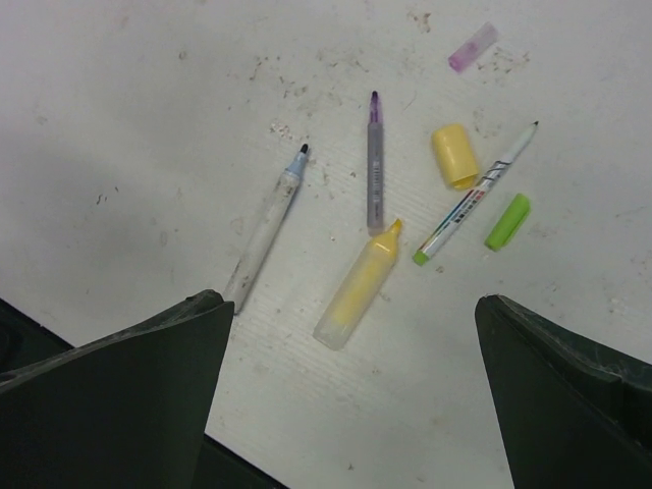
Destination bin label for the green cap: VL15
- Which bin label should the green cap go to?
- VL15
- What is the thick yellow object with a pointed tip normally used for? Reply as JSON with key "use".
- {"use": "highlighting or marking text"}
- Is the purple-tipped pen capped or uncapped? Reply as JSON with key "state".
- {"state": "uncapped"}
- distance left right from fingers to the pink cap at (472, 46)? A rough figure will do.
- Measured sideways from the fingers, the position of the pink cap at (472, 46) is 9 cm right.
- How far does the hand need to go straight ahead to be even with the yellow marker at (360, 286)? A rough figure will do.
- Ignoring sideways offset, the yellow marker at (360, 286) is ahead of the fingertips along the tool axis by 10 cm.
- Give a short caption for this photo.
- Pens and loose caps on a white surface
